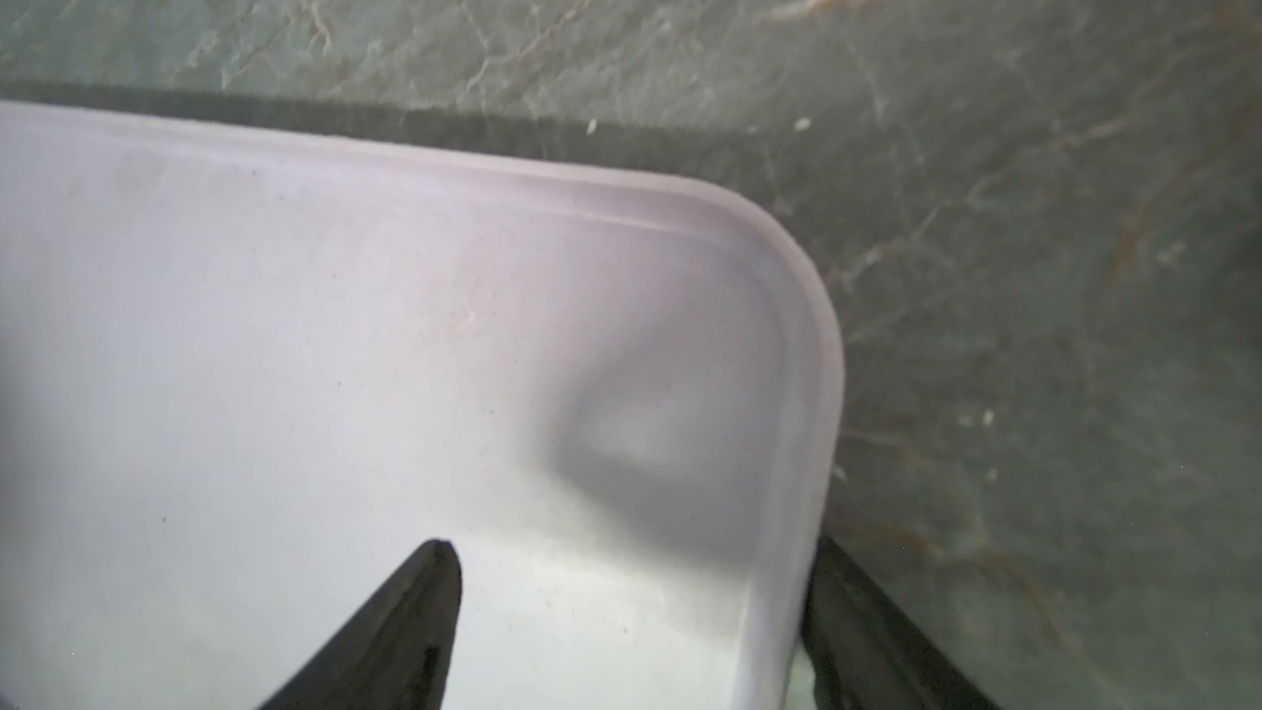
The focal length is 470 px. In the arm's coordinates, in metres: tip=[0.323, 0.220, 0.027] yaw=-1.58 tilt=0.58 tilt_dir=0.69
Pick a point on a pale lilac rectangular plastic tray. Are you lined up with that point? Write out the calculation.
Pale lilac rectangular plastic tray: pixel (311, 351)
Where the gripper would land: (642, 524)
Error right in the picture ≈ -0.099 m
Error up in the picture ≈ 0.033 m
Picture right, in the arm's axes = (cos(yaw), sin(yaw)) = (cos(-1.58), sin(-1.58)) = (-0.009, -1.000)
Picture up, in the arm's axes = (-sin(yaw), cos(yaw)) = (1.000, -0.009)
Move = error right × picture right + error up × picture up = -0.099 × (-0.009, -1.000) + 0.033 × (1.000, -0.009) = (0.034, 0.099) m
New position = tip + move = (0.323, 0.220) + (0.034, 0.099) = (0.357, 0.319) m
Length of the move = √(0.034² + 0.099²) = 0.105 m
Lined up (within 0.02 m)? 0.105 ≥ 0.02, so no
